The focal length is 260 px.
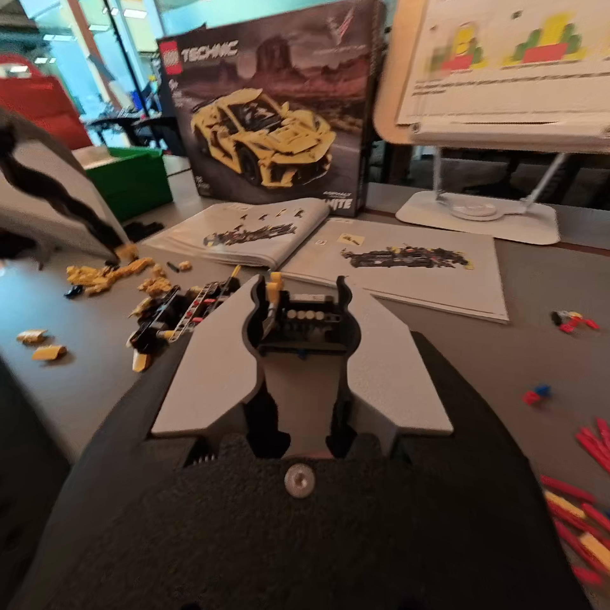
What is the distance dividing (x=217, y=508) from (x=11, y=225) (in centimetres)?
21.9

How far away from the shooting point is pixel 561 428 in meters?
0.177

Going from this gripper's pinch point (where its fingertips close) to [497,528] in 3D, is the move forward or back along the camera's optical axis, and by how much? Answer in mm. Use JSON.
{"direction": "back", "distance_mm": 108}

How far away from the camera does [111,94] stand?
3.794 m

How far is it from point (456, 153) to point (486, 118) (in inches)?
143.71

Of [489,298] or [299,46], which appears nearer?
[489,298]

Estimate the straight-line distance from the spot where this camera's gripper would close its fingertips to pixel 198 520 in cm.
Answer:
12.1

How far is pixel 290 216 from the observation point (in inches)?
16.90

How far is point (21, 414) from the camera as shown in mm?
197

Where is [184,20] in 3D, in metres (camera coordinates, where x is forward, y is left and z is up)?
(4.157, 1.959, 4.627)

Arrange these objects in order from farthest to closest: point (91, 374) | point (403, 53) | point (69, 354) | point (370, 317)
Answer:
1. point (403, 53)
2. point (69, 354)
3. point (91, 374)
4. point (370, 317)

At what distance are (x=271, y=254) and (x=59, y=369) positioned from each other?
0.815ft

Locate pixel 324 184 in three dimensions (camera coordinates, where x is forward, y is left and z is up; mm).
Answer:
(450, -35, 213)

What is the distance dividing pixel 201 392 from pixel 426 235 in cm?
41.1

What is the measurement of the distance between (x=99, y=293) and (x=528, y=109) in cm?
56.3

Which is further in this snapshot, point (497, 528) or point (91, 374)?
point (91, 374)

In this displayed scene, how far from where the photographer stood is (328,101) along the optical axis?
0.375 meters

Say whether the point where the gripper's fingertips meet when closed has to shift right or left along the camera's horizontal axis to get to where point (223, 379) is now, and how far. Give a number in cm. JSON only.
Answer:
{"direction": "left", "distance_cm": 2.3}

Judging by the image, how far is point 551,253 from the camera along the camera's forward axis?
1.113 ft

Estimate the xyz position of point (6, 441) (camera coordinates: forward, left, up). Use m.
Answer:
(0.176, 0.205, -0.094)

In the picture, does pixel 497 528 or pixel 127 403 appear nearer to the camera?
pixel 497 528

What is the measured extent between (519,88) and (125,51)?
314.9 cm

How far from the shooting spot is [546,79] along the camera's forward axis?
0.278m

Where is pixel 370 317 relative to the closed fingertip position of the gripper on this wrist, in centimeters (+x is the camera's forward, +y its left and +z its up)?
(-5.2, -2.7, -2.0)

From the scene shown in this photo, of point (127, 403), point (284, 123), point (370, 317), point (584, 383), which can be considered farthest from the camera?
point (284, 123)

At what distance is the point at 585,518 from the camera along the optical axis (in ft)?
0.461

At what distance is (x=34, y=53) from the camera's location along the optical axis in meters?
4.225
